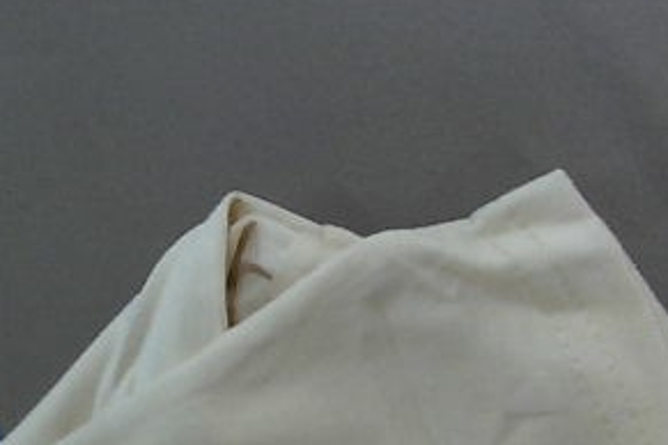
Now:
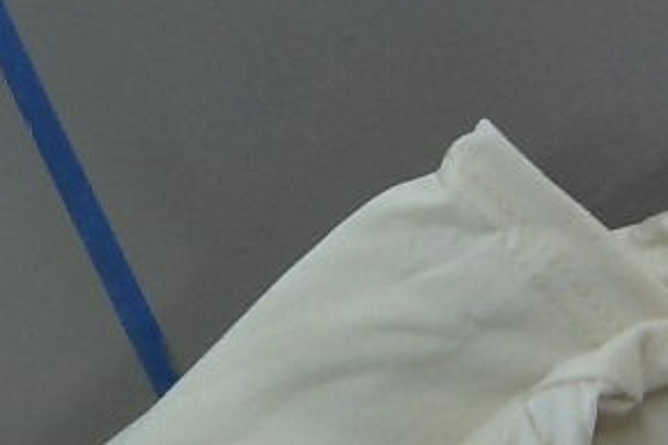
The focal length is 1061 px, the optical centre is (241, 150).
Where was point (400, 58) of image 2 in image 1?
[204, 22]
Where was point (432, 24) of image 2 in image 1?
out of view
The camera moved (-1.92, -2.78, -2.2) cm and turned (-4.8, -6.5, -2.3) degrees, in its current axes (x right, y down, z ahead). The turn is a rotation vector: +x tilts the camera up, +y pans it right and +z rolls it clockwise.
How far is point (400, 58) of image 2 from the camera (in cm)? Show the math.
Match in image 1: (204, 22)
Lens distortion: small
Without the rotation = (204, 22) rotated by (4.8, 6.5, 2.3) degrees = (332, -69)
Parallax in y = -69 − 58 = -127 px
Pixels from centre = -69 − 150 = -219 px
Depth = (focal length × move down − pixels from centre × move ahead) / parallax = (1061 × (-2.78) − (-219) × (-2.2)) / (-127) = (-2949.58 − 481.8) / (-127) = -3431.38 / (-127) = 27.0 cm
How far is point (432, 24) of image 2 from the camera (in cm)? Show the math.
Match in image 1: out of view, so can't triangulate
Depth ≈ 26.8 cm
